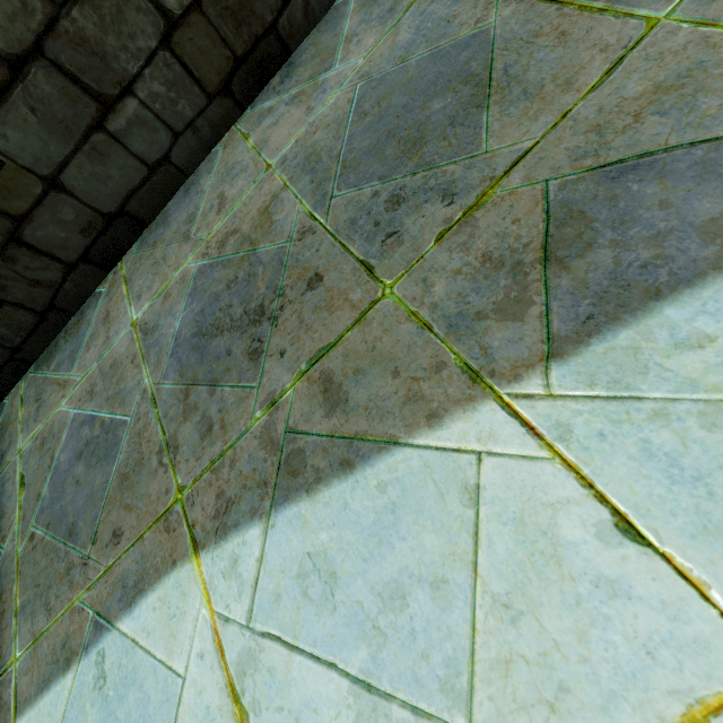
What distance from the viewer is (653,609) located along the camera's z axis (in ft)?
2.35

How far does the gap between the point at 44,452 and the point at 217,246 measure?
161cm

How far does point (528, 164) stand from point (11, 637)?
299 centimetres

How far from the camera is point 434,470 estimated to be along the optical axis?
39.8 inches

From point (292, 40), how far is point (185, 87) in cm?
72

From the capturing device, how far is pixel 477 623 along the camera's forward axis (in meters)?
0.85

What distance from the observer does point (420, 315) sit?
1196mm

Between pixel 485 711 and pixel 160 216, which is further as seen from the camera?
pixel 160 216

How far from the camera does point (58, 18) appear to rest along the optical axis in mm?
1713

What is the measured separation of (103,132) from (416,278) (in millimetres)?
2093

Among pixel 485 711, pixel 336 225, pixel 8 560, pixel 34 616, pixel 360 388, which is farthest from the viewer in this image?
pixel 8 560

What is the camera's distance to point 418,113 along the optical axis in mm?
1524

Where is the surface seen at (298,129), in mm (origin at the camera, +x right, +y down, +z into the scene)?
(-337, -1249, 1945)

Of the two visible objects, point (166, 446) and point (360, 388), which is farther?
point (166, 446)

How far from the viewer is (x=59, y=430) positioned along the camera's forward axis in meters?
2.14

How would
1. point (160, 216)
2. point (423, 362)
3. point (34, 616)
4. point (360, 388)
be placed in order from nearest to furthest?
1. point (423, 362)
2. point (360, 388)
3. point (34, 616)
4. point (160, 216)

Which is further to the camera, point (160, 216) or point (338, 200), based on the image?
point (160, 216)

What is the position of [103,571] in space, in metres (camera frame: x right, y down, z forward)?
(-1.10, 0.90, 1.55)

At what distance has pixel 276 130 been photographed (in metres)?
2.06

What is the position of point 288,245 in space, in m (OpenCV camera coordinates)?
(-0.33, -0.53, 1.66)

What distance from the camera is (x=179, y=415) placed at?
1644 mm

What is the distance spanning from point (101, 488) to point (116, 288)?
1326mm

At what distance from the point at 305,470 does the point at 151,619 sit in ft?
2.73
